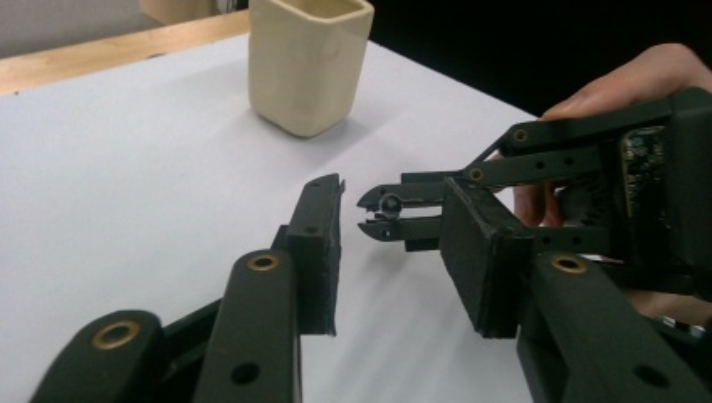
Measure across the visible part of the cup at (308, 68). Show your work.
Real span ≈ 9.5 cm
Opposite edges: (249, 68), (360, 68)
Span in the image = 360 - 249 = 111 px
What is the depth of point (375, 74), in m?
0.46
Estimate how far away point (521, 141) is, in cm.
14.0
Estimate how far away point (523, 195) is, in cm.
19.1
